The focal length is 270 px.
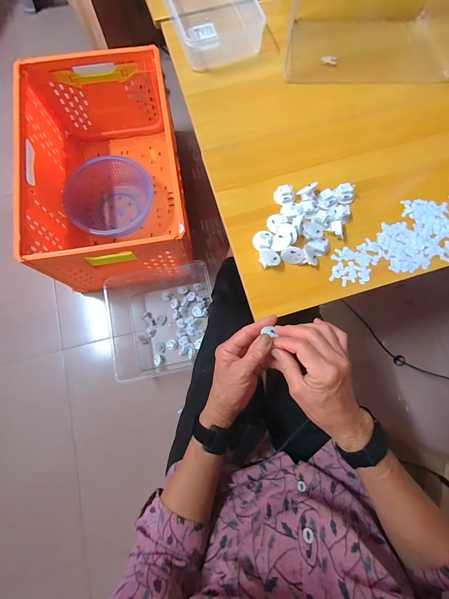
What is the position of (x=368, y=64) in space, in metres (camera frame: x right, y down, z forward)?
(0.259, -0.425, 0.489)

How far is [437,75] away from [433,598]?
75.9 centimetres

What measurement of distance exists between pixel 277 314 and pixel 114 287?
0.629 meters

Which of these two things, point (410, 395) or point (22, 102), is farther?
point (410, 395)

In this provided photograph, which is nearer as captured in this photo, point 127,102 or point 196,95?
point 196,95

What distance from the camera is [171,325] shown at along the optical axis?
889 mm

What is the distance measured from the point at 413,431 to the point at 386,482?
67.7cm

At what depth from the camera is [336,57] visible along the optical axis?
0.487m

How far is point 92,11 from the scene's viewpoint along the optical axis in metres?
0.923

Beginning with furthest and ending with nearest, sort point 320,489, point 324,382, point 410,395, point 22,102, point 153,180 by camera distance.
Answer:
point 153,180 → point 410,395 → point 22,102 → point 320,489 → point 324,382

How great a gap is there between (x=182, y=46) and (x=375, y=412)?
1055 mm

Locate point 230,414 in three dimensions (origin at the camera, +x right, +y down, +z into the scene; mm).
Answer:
(8, 153, 360)

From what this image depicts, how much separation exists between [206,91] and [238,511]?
2.155ft

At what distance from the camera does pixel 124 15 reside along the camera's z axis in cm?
98.5

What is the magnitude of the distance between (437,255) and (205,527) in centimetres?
51.5

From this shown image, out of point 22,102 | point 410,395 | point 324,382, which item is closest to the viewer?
point 324,382

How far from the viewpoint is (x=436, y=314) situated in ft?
3.032

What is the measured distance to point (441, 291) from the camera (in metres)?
0.920

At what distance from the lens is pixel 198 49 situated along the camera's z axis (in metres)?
0.492

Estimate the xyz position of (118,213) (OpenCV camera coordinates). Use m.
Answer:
(-0.380, -0.308, 0.966)

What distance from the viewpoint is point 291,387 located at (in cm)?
33.1

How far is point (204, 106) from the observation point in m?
0.469

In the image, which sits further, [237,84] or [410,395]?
[410,395]
